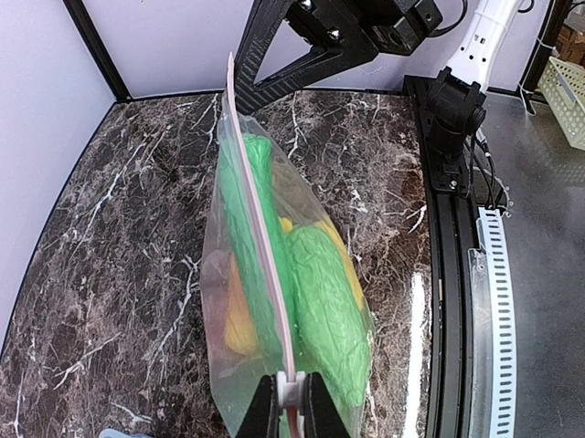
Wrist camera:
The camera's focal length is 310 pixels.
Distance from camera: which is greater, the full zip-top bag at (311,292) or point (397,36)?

the full zip-top bag at (311,292)

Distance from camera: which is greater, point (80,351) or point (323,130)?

point (323,130)

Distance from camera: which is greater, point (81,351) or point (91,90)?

point (91,90)

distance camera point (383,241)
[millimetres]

419 mm, roughly.

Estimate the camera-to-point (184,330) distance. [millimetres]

Point (184,330) sits about 389 mm away.

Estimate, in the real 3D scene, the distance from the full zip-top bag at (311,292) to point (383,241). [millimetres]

That's roughly 268 mm.

